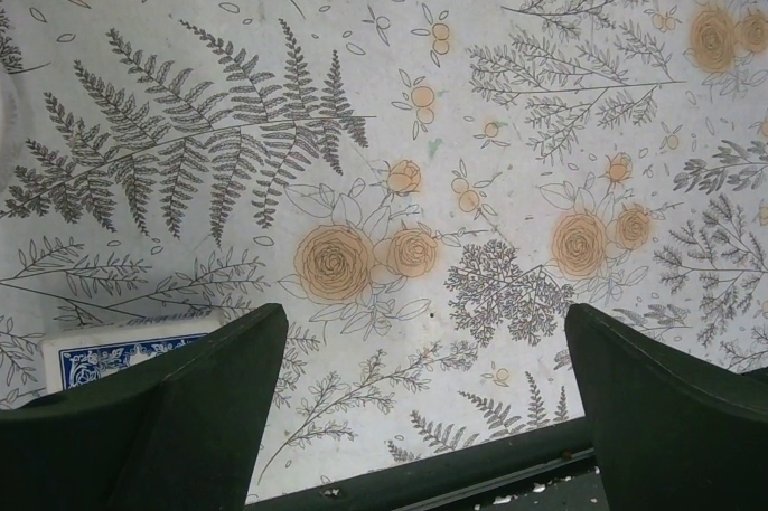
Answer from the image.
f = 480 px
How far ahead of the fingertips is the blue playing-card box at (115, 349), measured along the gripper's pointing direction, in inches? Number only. 0.5
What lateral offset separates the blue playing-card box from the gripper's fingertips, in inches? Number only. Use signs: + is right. -5.1
